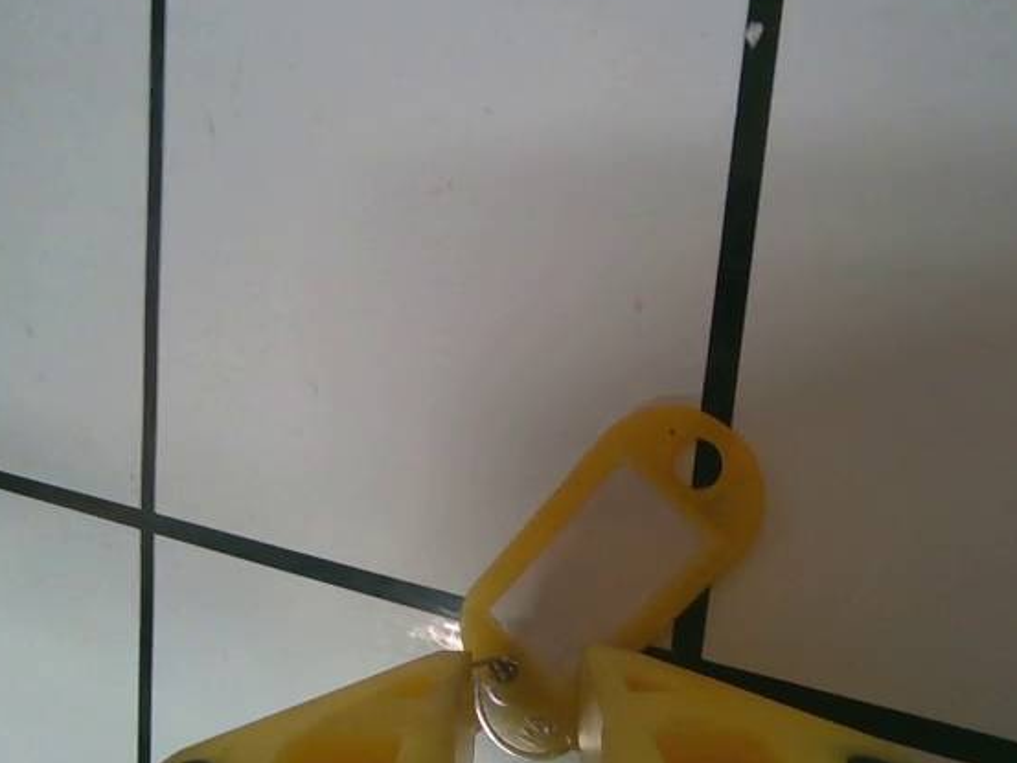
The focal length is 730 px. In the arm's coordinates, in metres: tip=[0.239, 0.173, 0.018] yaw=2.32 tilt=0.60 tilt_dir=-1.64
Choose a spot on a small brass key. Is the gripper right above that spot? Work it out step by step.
Small brass key: at (519, 725)
Spot straight below the gripper: (548, 666)
Gap right in the picture ~ -0.005 m
Gap up in the picture ~ -0.009 m
Picture right, in the arm's axes = (cos(yaw), sin(yaw)) = (cos(2.32), sin(2.32)) = (-0.681, 0.732)
Picture up, in the arm's axes = (-sin(yaw), cos(yaw)) = (-0.732, -0.681)
Move = gap right * picture right + gap up * picture up = -0.005 * (-0.681, 0.732) + (-0.009) * (-0.732, -0.681) = (0.010, 0.002) m
Goal = tip + move = (0.239, 0.173) + (0.010, 0.002) = (0.249, 0.175) m
Length of the move = sqrt(0.010**2 + 0.002**2) = 0.010 m
Lined up (within 0.02 m)? 0.010 < 0.02, so yes
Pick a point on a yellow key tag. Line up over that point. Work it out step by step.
Yellow key tag: at (620, 548)
Spot straight below the gripper: (548, 666)
Gap right in the picture ~ 0.011 m
Gap up in the picture ~ 0.017 m
Picture right, in the arm's axes = (cos(yaw), sin(yaw)) = (cos(2.32), sin(2.32)) = (-0.681, 0.732)
Picture up, in the arm's axes = (-sin(yaw), cos(yaw)) = (-0.732, -0.681)
Move = gap right * picture right + gap up * picture up = 0.011 * (-0.681, 0.732) + 0.017 * (-0.732, -0.681) = (-0.020, -0.004) m
Goal = tip + move = (0.239, 0.173) + (-0.020, -0.004) = (0.219, 0.169) m
Length of the move = sqrt((-0.020)**2 + (-0.004)**2) = 0.02040 m
Lined up before the move (within 0.02 m)? 0.02040 >= 0.02, so no
